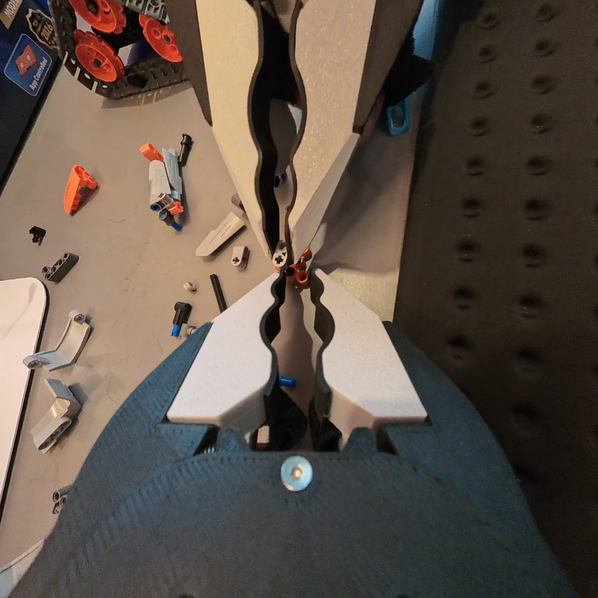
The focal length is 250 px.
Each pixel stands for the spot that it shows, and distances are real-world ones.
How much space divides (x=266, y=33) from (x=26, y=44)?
0.382 metres

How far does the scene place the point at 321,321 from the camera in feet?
0.342

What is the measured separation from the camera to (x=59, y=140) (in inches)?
10.56

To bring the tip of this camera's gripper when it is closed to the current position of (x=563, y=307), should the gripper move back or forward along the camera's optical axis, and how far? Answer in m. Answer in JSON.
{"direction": "back", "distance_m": 0.053}

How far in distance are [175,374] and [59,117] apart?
37.9 centimetres

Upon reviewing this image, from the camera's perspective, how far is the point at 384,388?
0.070m

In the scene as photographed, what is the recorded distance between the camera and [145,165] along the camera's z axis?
0.220m

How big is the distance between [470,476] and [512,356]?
7.0 cm

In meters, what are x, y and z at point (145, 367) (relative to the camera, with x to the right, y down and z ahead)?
(-0.107, 0.048, 0.176)

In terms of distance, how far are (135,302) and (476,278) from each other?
0.714 feet

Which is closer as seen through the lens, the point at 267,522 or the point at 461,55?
the point at 267,522

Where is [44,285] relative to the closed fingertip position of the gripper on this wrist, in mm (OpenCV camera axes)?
(-228, 3, 73)

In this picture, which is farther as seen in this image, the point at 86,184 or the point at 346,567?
the point at 86,184

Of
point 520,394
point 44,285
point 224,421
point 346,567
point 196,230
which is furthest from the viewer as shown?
point 44,285

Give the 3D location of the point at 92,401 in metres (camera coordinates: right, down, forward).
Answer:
(-0.149, 0.075, 0.182)

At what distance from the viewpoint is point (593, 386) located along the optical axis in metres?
0.091

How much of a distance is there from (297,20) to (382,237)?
0.099 meters

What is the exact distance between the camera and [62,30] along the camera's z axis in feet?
0.675

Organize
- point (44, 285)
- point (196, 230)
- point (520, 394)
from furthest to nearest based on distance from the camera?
point (44, 285) → point (196, 230) → point (520, 394)

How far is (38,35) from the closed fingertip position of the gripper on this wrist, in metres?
0.420

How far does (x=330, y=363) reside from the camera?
78 mm

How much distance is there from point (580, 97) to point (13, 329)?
40.8 cm

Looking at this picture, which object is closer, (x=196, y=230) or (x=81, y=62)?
(x=196, y=230)

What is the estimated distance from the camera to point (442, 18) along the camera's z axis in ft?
0.479

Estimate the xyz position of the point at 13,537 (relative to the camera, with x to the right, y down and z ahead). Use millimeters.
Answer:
(-201, 168, 177)

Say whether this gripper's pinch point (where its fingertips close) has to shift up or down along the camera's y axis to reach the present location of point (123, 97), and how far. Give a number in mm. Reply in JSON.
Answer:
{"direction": "up", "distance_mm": 184}

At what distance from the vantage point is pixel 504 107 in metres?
0.122
